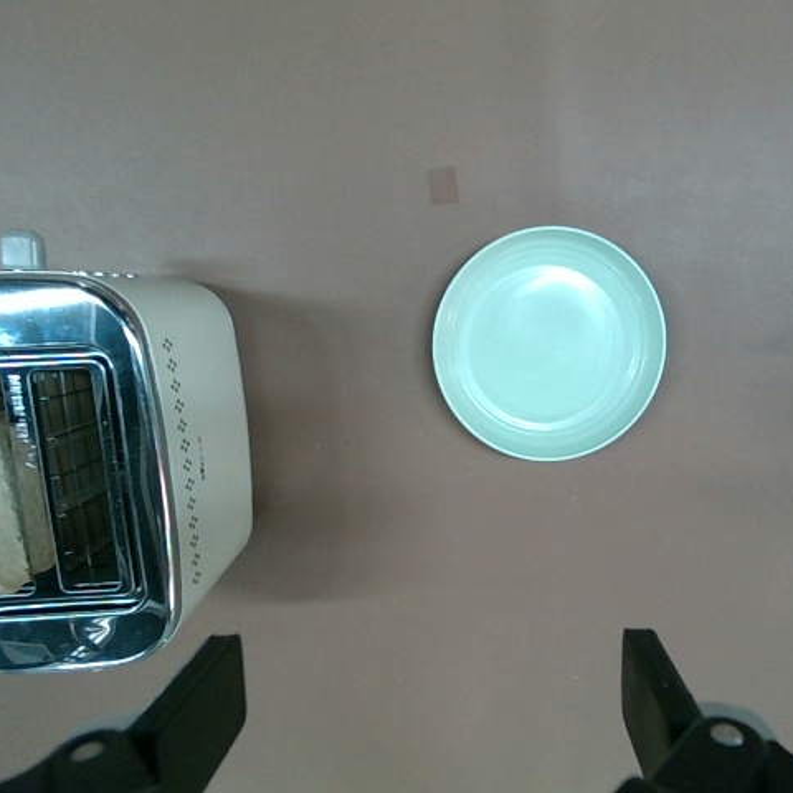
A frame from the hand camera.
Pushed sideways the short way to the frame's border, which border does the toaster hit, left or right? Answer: Left.
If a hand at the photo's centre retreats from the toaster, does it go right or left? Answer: Right.
